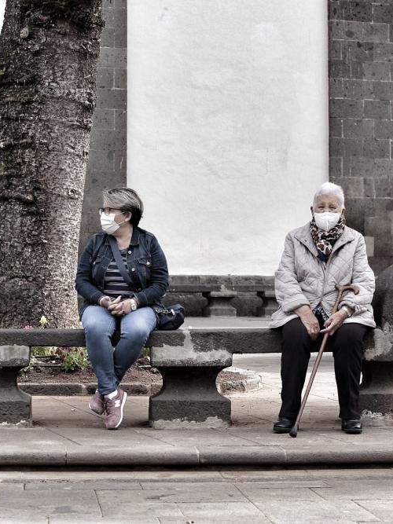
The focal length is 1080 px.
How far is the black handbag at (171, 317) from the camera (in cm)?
713.3
